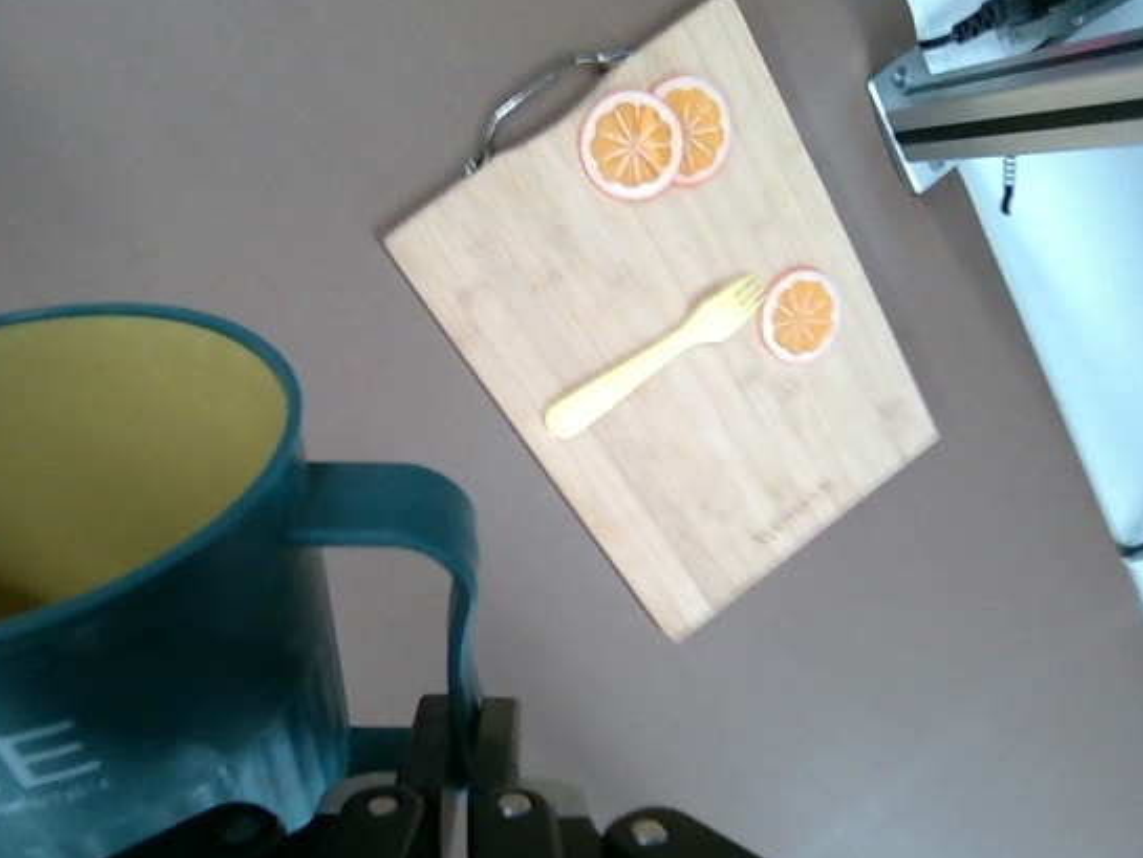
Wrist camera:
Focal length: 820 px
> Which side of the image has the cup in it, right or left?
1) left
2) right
1
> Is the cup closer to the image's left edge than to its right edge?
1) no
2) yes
2
